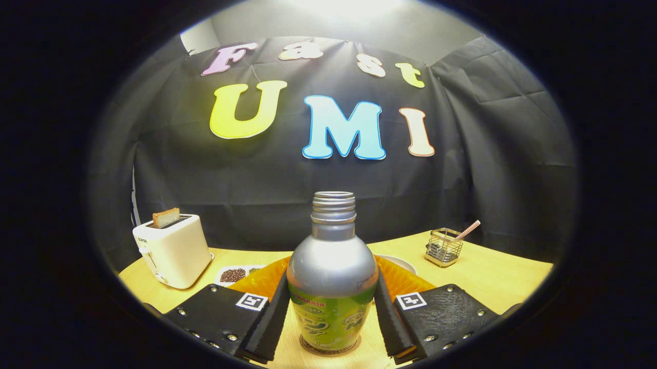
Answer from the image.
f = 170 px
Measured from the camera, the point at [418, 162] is 0.670 m away.
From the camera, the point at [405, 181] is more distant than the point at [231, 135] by 0.185 m.
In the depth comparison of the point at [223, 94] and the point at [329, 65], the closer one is the point at [223, 94].
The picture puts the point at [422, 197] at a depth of 0.675 m.
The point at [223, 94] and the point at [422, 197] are 0.973 m apart.
